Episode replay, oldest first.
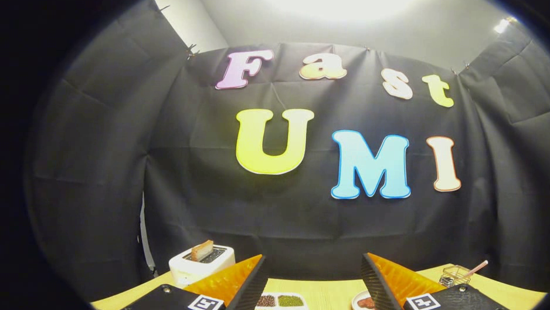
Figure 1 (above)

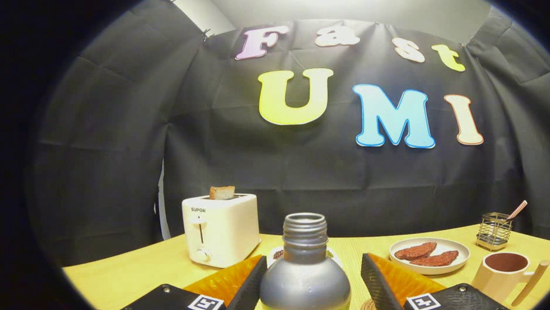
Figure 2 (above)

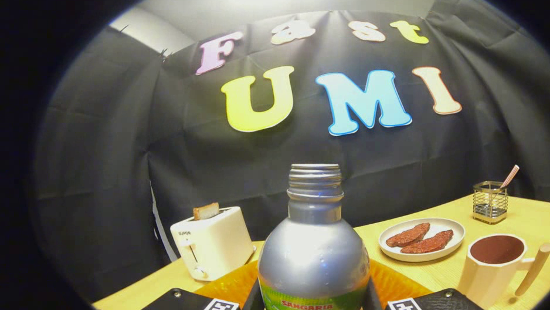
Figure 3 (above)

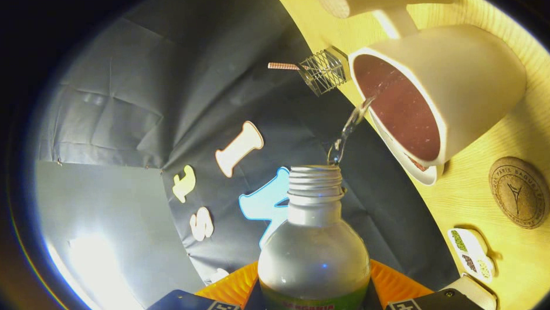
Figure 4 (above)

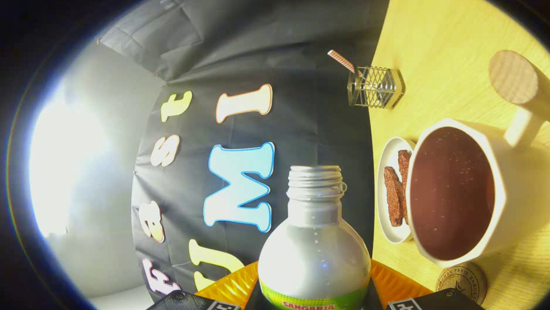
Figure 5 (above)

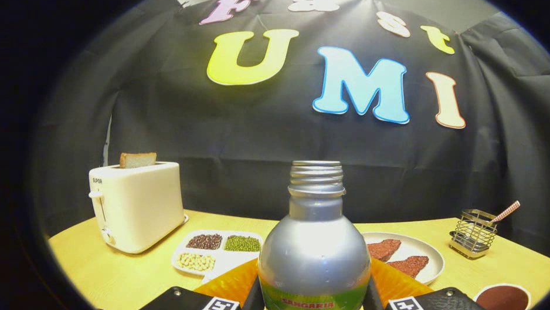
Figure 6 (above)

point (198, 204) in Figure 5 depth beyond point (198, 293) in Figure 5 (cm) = 63.9
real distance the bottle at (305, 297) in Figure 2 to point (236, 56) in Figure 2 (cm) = 110.1
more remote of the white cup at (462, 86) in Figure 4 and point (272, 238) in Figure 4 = point (272, 238) in Figure 4
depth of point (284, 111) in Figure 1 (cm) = 78.8
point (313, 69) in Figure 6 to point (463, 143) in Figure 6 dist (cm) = 66.5
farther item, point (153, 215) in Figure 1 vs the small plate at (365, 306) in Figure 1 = point (153, 215) in Figure 1
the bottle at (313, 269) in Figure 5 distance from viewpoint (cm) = 7.1
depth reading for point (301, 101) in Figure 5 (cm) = 72.0
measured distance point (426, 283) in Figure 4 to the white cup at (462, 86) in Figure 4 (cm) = 70.9
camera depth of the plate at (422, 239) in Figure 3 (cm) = 29.5
